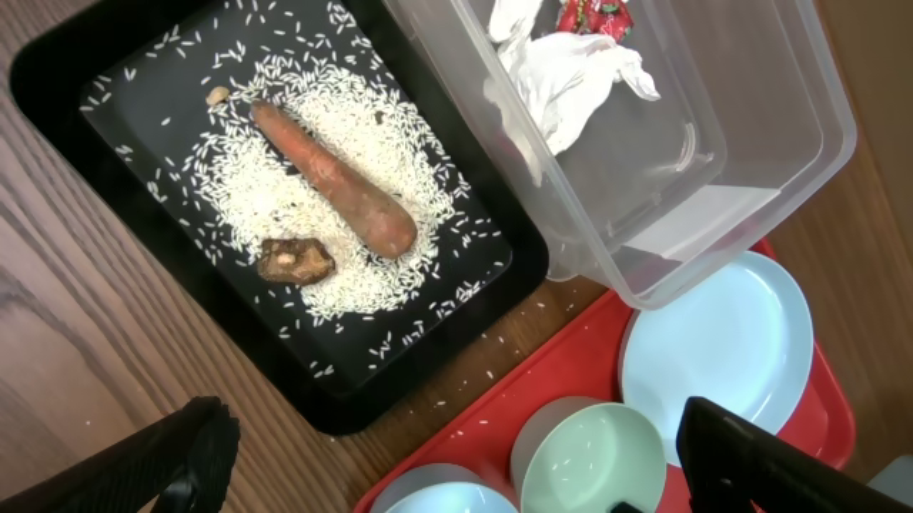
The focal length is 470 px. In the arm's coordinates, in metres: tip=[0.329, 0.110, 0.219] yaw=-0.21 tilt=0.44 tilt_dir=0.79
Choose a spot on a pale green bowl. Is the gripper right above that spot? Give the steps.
Pale green bowl: at (588, 460)
Spot straight below the gripper: (371, 278)
Offset right in the picture: about 0.169 m
Offset up in the picture: about -0.148 m
Picture right, in the arm's axes = (cos(yaw), sin(yaw)) = (cos(-0.21), sin(-0.21)) = (0.978, -0.208)
Picture up, in the arm's axes = (-sin(yaw), cos(yaw)) = (0.208, 0.978)
Move = offset right * picture right + offset up * picture up = 0.169 * (0.978, -0.208) + (-0.148) * (0.208, 0.978) = (0.134, -0.180) m
New position = tip + move = (0.329, 0.110) + (0.134, -0.180) = (0.463, -0.070) m
Distance to move = sqrt(0.134^2 + (-0.180)^2) = 0.224 m
Lined up (within 0.02 m)? 0.224 >= 0.02, so no
